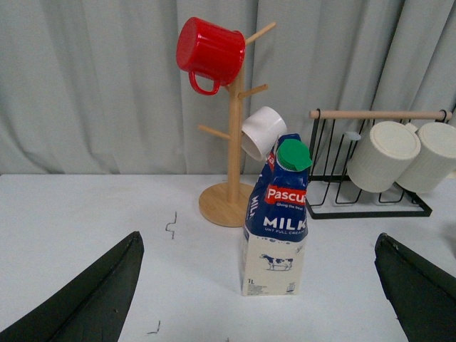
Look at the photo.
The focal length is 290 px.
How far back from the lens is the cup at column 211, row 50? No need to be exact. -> 35 cm
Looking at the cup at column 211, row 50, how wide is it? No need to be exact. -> 9 cm
